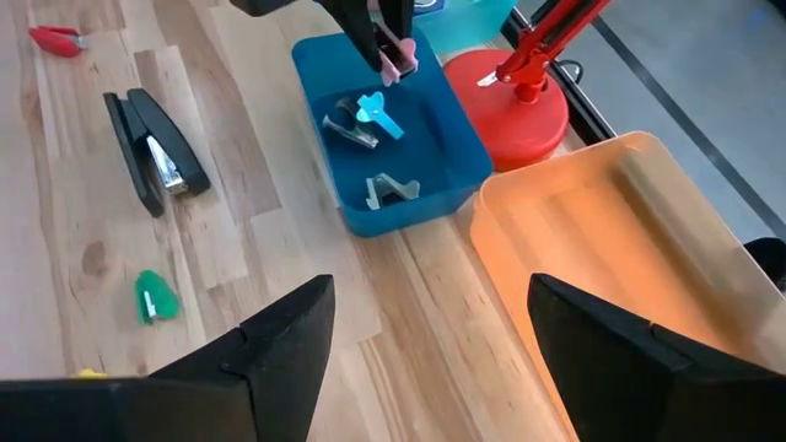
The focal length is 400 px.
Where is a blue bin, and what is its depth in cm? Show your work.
Location: (437, 157)
Edges: (321, 144), (455, 100)
Size in the image = √((455 - 321)² + (144 - 100)²) = 141 px
Real size ≈ 13.5 cm
Distance from the camera = focal length · real size / size in the image = 400 · 13.5 / 141 = 38.3 cm
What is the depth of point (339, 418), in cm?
29.2
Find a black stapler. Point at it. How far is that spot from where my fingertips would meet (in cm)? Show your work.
Where the fingertips would meet: pixel (439, 289), depth ≈ 10.9 cm
Black stapler: pixel (154, 145), depth ≈ 34.5 cm
Forward = object depth - fingertip depth = 34.5 - 10.9 = 23.6 cm
Right of the fingertips ≈ -22.6 cm
Down from the fingertips ≈ -8.5 cm
Distance = √(forward² + right² + down²) = √(23.6² + (-22.6)² + (-8.5)²) = 33.8 cm
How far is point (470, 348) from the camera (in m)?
0.323
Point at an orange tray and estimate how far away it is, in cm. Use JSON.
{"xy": [598, 219], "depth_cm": 38.6}
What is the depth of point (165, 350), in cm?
29.9
